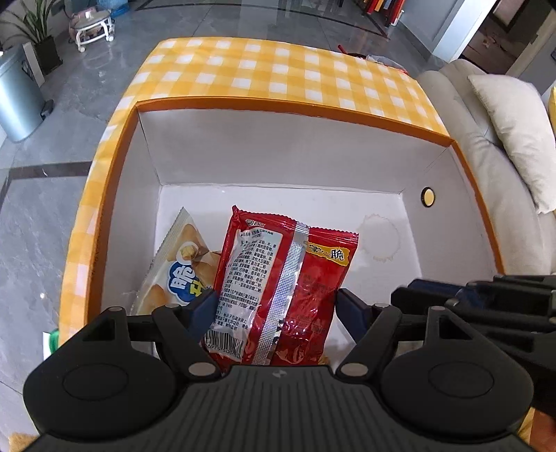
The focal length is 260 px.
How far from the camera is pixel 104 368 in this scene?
0.170ft

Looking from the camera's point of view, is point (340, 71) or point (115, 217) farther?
point (340, 71)

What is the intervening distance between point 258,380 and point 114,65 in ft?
4.642

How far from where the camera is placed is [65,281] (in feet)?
0.615

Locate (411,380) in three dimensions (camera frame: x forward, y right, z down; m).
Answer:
(0.051, 0.033, 0.037)

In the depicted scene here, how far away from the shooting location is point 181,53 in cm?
35.0

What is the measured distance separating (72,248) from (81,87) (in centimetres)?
113.3

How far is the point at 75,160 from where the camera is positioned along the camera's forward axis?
64.8 cm

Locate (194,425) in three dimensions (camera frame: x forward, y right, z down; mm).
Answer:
(41, -18, 40)

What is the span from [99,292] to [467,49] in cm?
344.7

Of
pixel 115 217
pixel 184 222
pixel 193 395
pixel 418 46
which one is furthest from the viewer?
pixel 418 46

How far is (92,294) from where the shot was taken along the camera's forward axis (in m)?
0.101

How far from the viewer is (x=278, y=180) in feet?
0.855

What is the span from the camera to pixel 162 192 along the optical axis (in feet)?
0.779

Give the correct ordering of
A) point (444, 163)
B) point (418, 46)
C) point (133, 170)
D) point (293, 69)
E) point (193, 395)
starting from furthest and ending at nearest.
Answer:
point (418, 46), point (293, 69), point (444, 163), point (133, 170), point (193, 395)

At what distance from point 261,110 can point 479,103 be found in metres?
0.687

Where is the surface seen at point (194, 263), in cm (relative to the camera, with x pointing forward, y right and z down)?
(16.7, -5.7, 2.1)

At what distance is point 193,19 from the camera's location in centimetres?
115.5

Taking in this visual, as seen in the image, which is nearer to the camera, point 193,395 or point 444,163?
point 193,395

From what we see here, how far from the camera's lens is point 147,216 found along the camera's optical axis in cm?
19.7

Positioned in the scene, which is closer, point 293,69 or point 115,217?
point 115,217

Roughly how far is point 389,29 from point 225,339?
270.0 centimetres

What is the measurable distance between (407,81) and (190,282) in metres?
0.575
